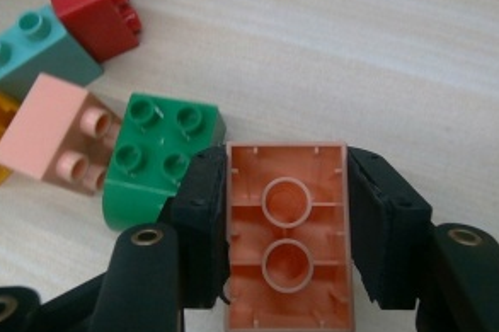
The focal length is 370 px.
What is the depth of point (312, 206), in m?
0.09
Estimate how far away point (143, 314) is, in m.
0.05
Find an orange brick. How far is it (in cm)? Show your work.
Position in the image: (288, 235)
Edge pixels: (288, 145), (288, 331)
Size in the image = 331 - 145 = 186 px
True size ~ 4.3 cm
Distance from the camera = focal length * true size / size in the image = 370 * 4.3 / 186 = 8.6 cm
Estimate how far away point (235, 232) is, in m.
0.09
